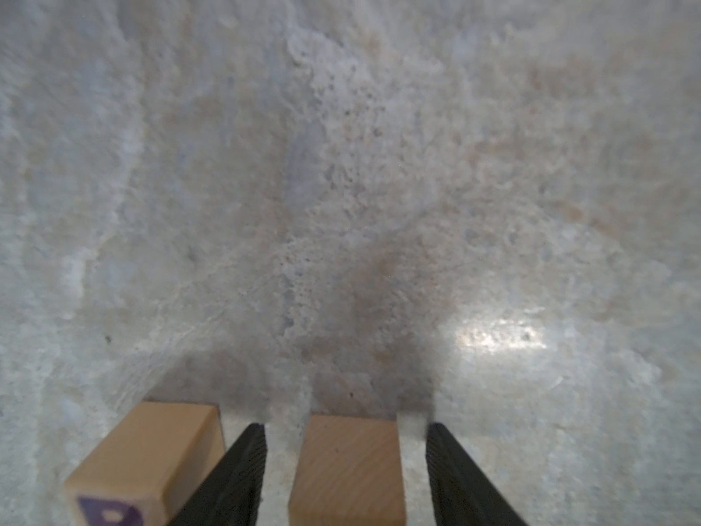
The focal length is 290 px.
Distance between end-effector fingertips and the block at column 349, row 474, in cm? 1.5cm
